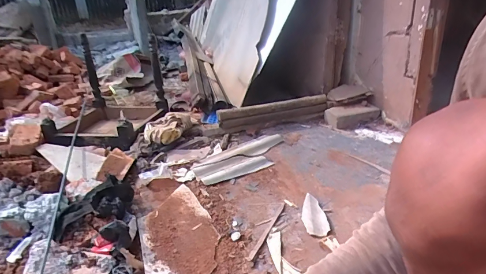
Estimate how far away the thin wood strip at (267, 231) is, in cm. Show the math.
Edge pixels: (284, 202), (248, 261)
True size ≈ 17.1 cm
Size in pixels = √((284 − 248)² + (261 − 202)²) = 69 px
Focal length ≈ 330 px
Distance from the camera = focal length × true size / size in pixels = 330 × 17.1 / 69 = 81.8 cm
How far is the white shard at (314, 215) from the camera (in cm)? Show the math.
Edge pixels: (306, 193), (325, 236)
True size ≈ 12.3 cm
Size in pixels = √((325 − 306)² + (236 − 193)²) = 47 px
Distance from the camera = focal length × true size / size in pixels = 330 × 12.3 / 47 = 86.4 cm
